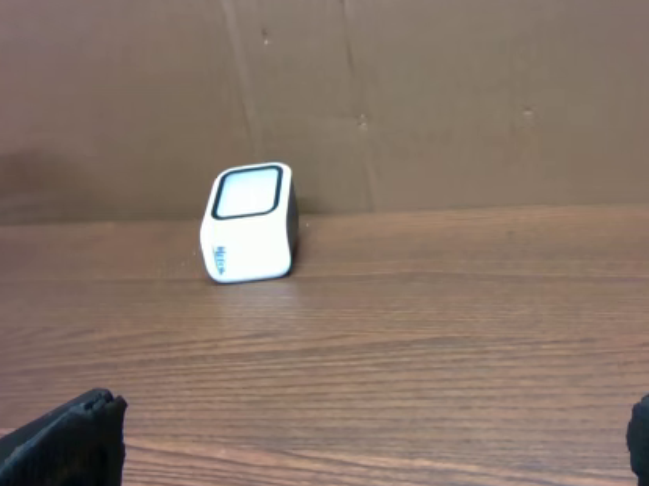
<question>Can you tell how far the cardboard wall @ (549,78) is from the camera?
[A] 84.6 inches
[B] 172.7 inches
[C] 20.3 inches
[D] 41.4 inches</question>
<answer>C</answer>
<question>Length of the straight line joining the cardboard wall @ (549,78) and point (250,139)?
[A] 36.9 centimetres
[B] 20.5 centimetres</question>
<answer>A</answer>
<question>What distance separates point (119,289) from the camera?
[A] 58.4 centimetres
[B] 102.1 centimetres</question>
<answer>A</answer>
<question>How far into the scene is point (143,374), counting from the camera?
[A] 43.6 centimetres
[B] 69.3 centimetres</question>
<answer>A</answer>
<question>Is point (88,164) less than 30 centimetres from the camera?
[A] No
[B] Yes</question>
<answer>A</answer>
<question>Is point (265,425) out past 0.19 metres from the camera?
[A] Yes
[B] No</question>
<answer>A</answer>
